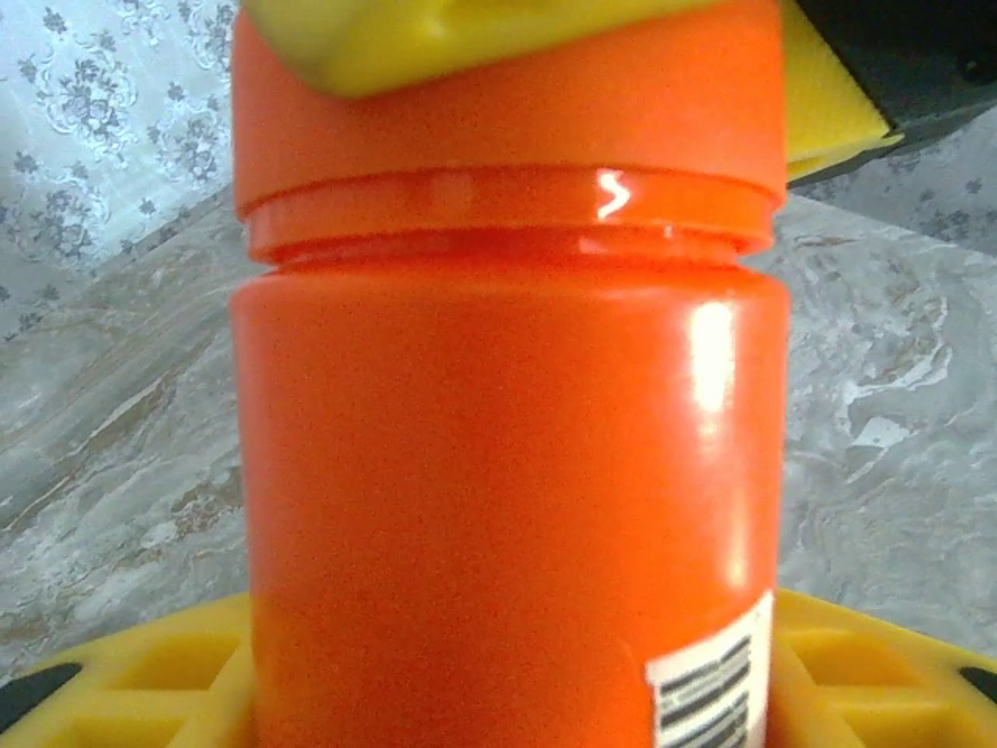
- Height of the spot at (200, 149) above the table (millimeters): 33
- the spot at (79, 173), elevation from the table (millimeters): 60
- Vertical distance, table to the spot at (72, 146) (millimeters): 78
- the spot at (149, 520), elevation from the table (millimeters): 0
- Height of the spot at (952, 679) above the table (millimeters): 228
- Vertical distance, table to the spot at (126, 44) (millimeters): 120
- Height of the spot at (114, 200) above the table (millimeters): 32
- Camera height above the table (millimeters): 291
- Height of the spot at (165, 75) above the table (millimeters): 93
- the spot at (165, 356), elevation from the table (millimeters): 0
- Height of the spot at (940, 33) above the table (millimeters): 260
